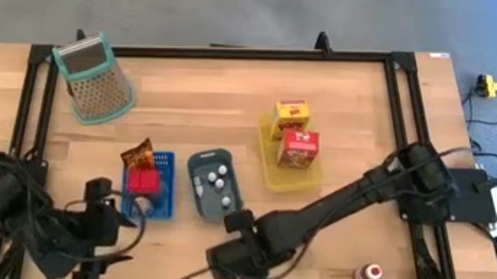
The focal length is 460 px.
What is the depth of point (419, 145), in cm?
71.2
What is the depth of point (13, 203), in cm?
62.6
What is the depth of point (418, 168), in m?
0.694
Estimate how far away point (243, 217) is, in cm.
92.2
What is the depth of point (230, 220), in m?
0.916
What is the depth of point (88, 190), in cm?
76.4
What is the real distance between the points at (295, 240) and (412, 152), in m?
0.224
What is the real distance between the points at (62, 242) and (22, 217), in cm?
6.9
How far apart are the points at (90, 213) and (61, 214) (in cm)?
4.2
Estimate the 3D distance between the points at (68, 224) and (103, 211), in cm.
5.6
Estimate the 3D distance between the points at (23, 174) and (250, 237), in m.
0.372
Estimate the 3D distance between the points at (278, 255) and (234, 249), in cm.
7.5
